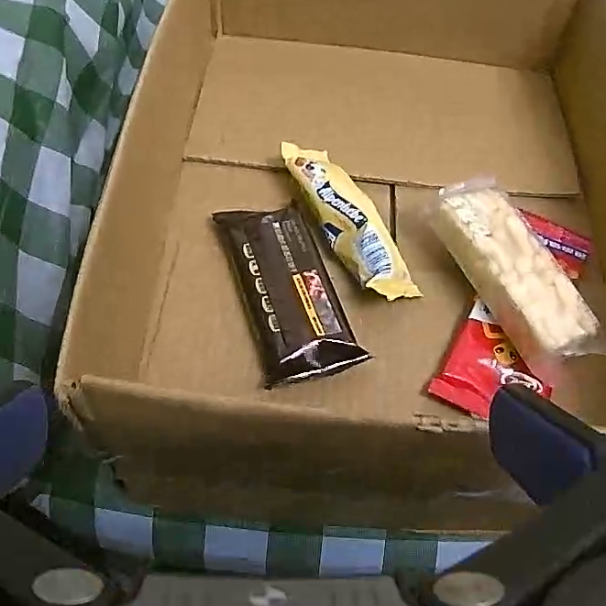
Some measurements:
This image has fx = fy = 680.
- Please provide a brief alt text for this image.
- Packaged snacks lie in an open container beneath a robotic gripper.
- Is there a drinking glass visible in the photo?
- No, there is not.
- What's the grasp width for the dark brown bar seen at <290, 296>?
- 4.7 cm
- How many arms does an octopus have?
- Eight arms.
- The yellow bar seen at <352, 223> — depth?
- 36.1 cm
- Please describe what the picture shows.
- The picture shows several wrapped food items inside an open cardboard box that rests on a green and white checkered cloth, with parts of a gripper visible along the lower edge.
